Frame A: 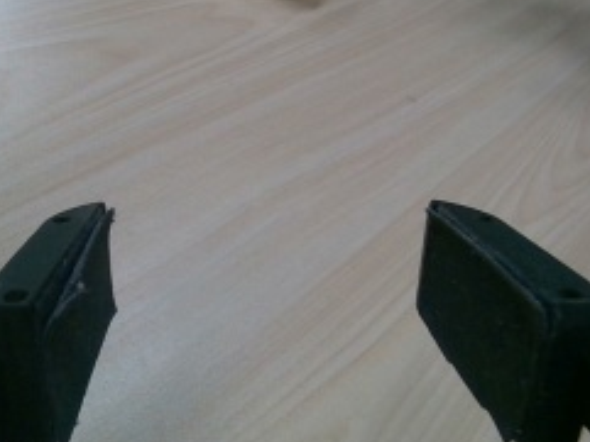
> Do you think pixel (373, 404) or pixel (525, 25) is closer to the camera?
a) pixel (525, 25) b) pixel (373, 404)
b
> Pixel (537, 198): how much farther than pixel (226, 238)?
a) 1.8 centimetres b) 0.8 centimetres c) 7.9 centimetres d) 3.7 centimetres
c
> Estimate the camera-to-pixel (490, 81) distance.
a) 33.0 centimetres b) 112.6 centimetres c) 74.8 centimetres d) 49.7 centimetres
a
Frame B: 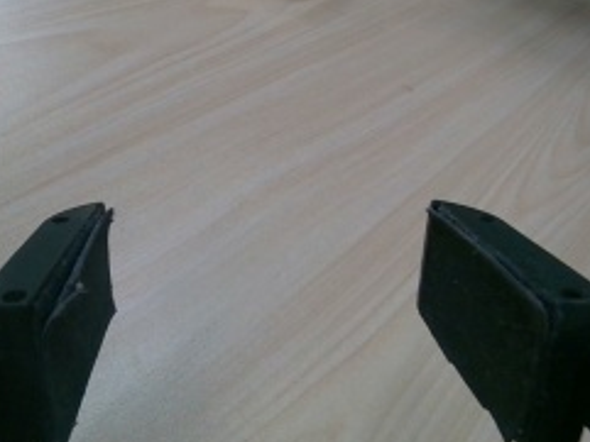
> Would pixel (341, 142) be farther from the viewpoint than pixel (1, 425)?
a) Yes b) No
a
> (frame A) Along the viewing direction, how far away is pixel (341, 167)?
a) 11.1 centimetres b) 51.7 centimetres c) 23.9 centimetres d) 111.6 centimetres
c
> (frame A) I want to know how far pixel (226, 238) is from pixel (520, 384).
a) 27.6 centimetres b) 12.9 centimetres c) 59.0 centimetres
b
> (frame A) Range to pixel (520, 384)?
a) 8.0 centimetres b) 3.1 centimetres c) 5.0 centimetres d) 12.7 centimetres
a
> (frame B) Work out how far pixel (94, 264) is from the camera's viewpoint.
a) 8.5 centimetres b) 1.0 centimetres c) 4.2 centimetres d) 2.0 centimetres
a
